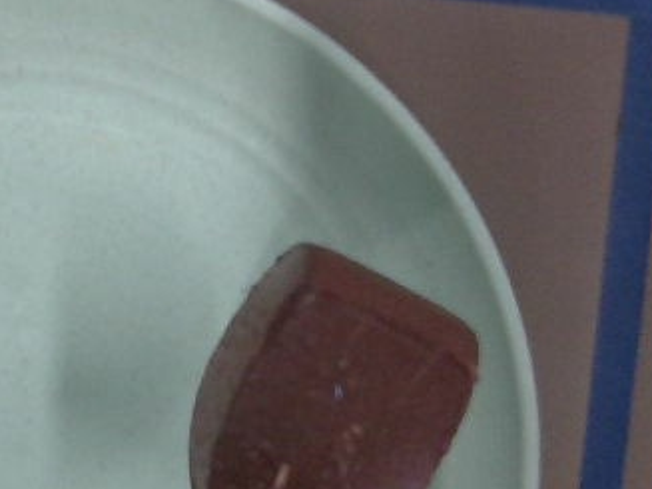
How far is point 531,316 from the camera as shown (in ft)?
0.675

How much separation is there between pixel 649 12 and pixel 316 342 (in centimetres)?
11.5

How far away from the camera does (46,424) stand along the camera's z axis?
0.604 feet

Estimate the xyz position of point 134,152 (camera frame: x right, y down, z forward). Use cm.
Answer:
(-3.8, -1.8, 18.2)

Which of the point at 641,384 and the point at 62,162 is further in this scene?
the point at 641,384

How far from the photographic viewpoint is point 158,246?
185 millimetres

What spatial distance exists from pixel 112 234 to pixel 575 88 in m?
0.102

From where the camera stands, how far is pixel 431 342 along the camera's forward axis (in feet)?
0.464

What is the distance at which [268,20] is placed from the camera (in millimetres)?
164

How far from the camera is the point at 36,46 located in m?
0.172

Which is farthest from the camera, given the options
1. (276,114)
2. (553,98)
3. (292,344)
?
(553,98)

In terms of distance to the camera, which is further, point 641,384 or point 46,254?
point 641,384

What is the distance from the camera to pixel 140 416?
18.8cm

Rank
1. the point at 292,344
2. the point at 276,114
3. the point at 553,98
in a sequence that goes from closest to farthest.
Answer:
the point at 292,344
the point at 276,114
the point at 553,98

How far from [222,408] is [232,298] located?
0.169 ft

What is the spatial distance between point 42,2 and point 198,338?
73 mm

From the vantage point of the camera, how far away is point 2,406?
182 millimetres

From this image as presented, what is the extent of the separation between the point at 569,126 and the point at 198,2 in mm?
86

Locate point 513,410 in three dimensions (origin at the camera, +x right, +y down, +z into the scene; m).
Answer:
(0.035, 0.031, 0.181)

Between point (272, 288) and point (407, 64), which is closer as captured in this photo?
point (272, 288)

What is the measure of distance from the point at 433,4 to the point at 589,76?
0.121 feet

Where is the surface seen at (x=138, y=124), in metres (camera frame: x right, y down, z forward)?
(-0.037, -0.024, 0.181)

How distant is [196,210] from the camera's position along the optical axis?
0.186m
